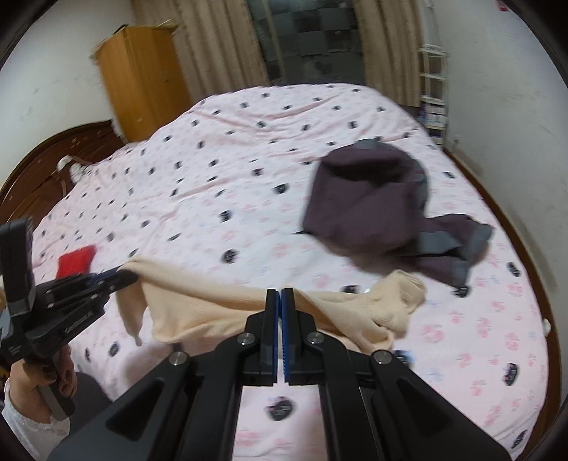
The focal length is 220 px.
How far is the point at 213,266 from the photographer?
377mm

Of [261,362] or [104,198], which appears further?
[104,198]

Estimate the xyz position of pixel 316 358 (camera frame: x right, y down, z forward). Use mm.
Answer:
(14, 44, 71)

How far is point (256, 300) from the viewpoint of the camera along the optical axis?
17.6 cm

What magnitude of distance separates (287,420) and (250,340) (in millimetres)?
199

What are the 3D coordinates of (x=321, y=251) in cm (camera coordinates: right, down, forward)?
(7.0, 2.1, 35.0)

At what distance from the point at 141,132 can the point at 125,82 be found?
0.515m

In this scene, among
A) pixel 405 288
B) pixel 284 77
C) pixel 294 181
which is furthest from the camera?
pixel 284 77

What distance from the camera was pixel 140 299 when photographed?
21.9 centimetres

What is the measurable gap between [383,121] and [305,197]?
0.483 m

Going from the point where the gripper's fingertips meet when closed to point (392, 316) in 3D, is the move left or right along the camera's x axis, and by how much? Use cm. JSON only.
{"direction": "right", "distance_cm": 11.8}

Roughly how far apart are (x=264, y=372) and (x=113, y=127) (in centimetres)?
222.5

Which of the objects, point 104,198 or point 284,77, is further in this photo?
point 284,77

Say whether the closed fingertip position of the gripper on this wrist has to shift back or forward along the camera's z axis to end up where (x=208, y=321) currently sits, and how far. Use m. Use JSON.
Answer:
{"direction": "forward", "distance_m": 0.046}

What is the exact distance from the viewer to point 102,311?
13.7cm

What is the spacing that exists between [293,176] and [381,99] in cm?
56.3

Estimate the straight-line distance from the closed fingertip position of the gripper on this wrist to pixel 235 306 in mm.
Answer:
65

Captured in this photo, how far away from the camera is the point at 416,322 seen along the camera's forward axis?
0.726 ft

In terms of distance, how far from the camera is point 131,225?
0.590 meters

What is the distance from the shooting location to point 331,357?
0.066 metres

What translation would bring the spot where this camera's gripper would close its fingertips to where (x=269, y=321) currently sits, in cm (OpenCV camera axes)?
(-0.5, -0.1, -4.0)

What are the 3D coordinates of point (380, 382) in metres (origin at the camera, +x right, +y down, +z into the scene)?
(0.032, 0.045, 0.052)

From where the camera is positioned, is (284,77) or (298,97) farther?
(284,77)

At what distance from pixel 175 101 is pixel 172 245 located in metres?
1.931

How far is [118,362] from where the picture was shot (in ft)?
0.799

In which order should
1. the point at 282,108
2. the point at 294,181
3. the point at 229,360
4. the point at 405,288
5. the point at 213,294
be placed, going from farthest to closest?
1. the point at 282,108
2. the point at 294,181
3. the point at 405,288
4. the point at 213,294
5. the point at 229,360

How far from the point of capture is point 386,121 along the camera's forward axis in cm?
63.2
